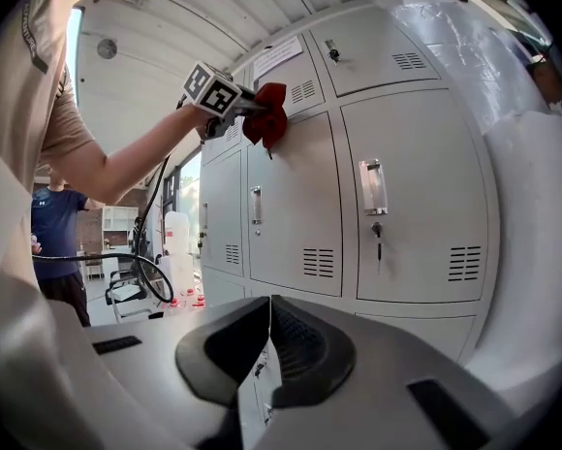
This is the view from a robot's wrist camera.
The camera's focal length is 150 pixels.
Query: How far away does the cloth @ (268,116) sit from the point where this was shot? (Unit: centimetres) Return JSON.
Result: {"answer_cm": 30.4}
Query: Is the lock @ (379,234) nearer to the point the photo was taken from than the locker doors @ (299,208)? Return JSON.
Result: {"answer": true}
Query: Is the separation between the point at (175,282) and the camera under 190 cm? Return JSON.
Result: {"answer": true}
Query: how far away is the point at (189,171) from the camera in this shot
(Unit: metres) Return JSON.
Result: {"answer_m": 2.357}
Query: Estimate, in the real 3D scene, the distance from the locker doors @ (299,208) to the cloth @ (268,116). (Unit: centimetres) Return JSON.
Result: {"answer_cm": 23.4}
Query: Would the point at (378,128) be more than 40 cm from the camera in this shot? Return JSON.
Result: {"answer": false}
